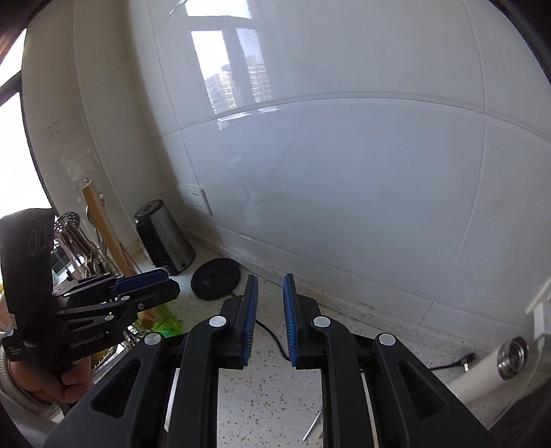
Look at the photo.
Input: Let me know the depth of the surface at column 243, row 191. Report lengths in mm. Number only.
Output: 450
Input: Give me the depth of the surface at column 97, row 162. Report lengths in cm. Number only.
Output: 61.7
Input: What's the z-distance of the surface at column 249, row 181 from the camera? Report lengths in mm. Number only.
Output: 417
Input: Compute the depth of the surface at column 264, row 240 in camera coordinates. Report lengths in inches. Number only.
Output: 20.0
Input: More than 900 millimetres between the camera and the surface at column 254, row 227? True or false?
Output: false
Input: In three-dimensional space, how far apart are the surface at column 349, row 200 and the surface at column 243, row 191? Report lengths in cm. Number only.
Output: 23.7
